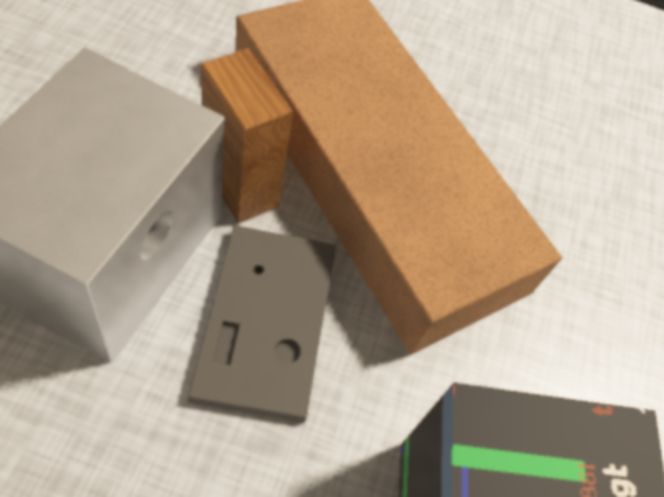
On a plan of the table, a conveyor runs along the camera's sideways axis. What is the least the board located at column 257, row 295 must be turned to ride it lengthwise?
82 degrees
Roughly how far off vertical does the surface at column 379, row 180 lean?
90 degrees
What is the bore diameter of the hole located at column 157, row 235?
0.8 in
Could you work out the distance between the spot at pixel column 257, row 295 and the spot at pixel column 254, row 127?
3.1 in
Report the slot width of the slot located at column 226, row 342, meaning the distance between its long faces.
0.3 in
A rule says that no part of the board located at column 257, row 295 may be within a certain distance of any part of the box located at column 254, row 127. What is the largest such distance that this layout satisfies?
0.2 in
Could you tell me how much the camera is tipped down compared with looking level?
59 degrees
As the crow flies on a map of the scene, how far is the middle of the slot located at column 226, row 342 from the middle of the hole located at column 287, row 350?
1.0 in
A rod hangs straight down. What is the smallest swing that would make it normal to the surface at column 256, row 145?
90 degrees
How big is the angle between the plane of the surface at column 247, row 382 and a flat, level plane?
0 degrees
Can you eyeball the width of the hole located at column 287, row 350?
0.5 in
